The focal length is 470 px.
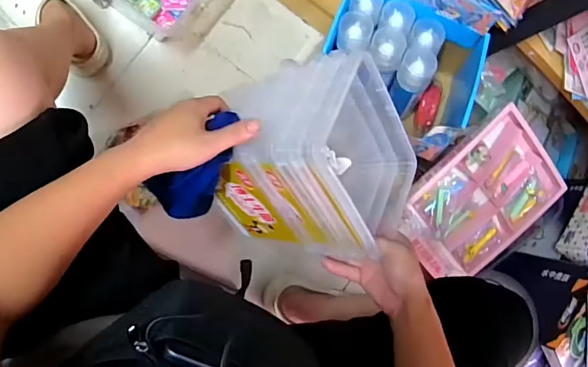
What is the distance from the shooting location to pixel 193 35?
851mm

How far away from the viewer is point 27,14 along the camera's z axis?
26.58 inches

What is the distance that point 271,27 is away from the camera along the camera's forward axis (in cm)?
90.2

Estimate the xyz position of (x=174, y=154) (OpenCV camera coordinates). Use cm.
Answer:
(-10.5, -2.5, 40.8)

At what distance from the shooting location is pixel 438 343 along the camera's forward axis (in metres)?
0.466

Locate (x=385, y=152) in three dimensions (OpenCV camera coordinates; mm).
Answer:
(120, -38, 613)

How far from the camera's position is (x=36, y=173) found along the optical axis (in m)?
0.362

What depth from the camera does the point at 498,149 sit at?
79.3 cm

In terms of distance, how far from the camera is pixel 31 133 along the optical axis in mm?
352

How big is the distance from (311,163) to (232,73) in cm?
52.3

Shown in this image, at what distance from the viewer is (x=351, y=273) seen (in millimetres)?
572

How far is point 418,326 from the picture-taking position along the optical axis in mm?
475

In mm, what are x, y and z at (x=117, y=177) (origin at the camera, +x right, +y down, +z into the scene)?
(-148, -2, 380)
